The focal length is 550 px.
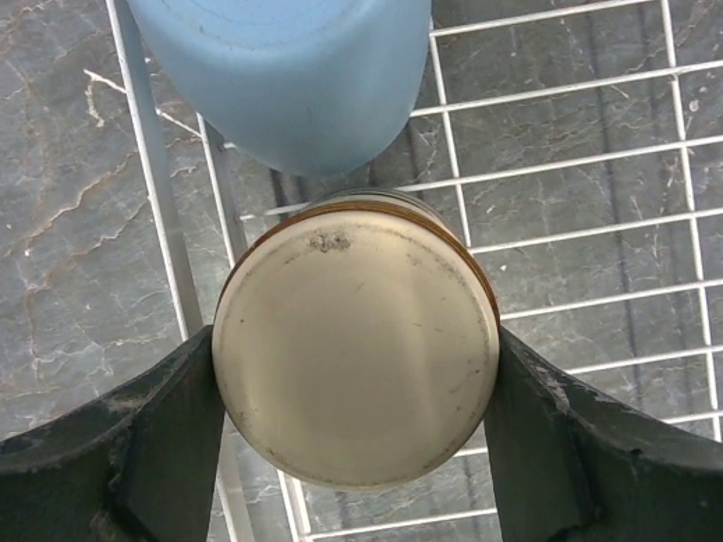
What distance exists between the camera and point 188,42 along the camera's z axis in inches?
3.70

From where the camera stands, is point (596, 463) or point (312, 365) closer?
point (596, 463)

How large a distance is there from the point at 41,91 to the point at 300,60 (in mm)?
202

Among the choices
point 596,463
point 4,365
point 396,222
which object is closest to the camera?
point 596,463

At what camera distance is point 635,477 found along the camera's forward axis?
66 millimetres

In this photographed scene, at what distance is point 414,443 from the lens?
12.1 cm

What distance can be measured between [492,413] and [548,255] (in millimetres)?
128

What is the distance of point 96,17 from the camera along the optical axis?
23.6 centimetres

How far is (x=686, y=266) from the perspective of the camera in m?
0.247

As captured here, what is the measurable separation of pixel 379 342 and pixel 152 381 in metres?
0.046

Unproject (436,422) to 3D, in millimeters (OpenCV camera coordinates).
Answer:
(17, 33, 120)

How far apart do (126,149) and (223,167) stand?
45 mm

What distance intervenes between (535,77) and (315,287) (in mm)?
173

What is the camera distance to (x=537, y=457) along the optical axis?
103 millimetres

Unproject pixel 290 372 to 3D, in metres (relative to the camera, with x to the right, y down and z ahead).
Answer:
(-0.015, 0.022, 0.119)

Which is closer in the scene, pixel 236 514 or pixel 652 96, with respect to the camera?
pixel 652 96

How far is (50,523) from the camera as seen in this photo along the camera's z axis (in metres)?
0.063

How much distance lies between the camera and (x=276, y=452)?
122 millimetres

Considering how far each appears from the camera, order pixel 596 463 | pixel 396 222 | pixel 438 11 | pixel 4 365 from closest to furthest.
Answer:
pixel 596 463, pixel 396 222, pixel 438 11, pixel 4 365

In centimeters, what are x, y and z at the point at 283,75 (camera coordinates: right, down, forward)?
(-1.4, -3.5, 9.7)

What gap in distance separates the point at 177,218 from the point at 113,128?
49 millimetres

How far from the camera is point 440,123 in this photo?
0.788 ft

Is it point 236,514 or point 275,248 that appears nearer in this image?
point 275,248
